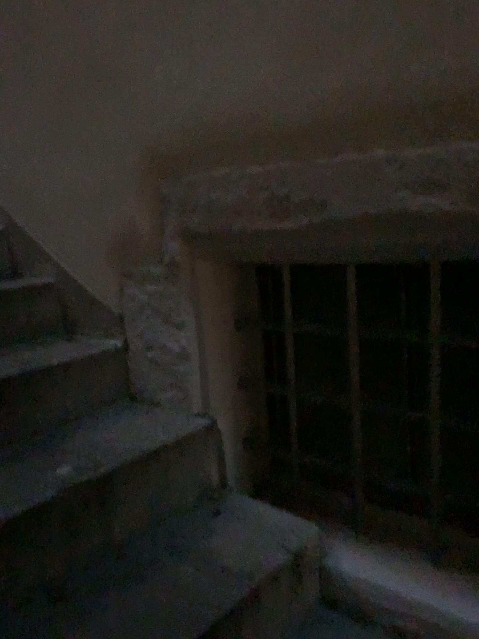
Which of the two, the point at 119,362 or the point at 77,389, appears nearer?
the point at 77,389

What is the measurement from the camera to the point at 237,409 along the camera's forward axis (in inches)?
55.9

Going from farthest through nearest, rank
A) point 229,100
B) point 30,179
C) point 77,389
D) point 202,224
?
point 30,179
point 77,389
point 202,224
point 229,100

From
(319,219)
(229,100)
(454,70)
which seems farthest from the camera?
(229,100)

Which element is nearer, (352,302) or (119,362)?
(352,302)

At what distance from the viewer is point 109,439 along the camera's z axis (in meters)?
1.22

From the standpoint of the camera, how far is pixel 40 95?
1.65 m

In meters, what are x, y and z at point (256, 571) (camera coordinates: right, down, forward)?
(0.04, 0.52, 1.07)

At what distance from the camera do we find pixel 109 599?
38.6 inches

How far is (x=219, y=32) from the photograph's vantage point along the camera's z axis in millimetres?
1118

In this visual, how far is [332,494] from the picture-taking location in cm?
136

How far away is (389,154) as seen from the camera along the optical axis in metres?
0.92

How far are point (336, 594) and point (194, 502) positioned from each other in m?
0.38

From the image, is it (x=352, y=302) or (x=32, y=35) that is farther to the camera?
(x=32, y=35)

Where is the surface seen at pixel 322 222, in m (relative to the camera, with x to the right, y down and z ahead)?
(0.16, -0.18, 1.05)

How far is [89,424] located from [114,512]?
0.91 ft

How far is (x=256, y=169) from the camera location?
43.8 inches

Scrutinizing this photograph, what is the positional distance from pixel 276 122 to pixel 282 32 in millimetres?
160

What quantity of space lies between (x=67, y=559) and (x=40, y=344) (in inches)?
24.2

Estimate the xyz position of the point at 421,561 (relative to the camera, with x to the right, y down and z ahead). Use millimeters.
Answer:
(379, 515, 1109)

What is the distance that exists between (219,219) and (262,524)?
2.25 feet

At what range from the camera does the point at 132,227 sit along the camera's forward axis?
1.43 meters

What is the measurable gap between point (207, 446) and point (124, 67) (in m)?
0.98
